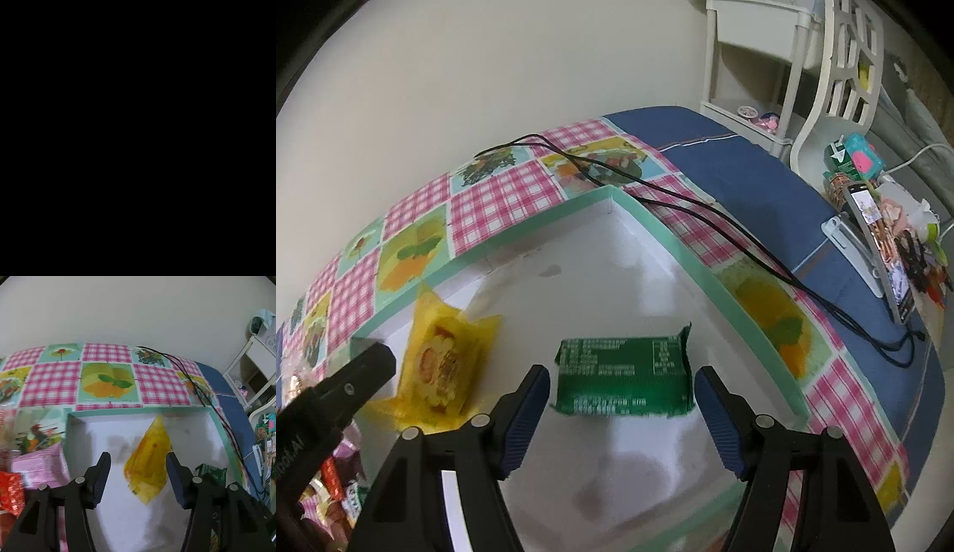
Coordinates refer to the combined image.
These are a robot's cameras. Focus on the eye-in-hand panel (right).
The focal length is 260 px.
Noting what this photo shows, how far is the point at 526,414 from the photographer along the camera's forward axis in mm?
81

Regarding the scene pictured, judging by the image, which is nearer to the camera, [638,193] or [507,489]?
[507,489]

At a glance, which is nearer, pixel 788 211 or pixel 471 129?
pixel 788 211

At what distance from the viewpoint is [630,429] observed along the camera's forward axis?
0.459ft

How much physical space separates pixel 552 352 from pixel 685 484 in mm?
119

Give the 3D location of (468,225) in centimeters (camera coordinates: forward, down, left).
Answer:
(23.1, -7.7, 15.7)

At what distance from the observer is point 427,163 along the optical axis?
0.909ft

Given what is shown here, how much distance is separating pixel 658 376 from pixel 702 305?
6.8cm

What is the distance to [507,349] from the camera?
0.168 m

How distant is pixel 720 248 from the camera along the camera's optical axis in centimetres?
20.9

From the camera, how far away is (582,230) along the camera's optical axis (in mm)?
220

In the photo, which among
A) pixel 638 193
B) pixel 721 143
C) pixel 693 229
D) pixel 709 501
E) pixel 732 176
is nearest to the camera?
pixel 709 501

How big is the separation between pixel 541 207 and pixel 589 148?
12.3 centimetres

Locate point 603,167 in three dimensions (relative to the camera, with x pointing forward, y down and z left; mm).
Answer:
(265, -145, 18)

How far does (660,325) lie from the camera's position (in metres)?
0.174

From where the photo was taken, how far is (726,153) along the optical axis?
298 mm

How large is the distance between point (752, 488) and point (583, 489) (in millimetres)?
114
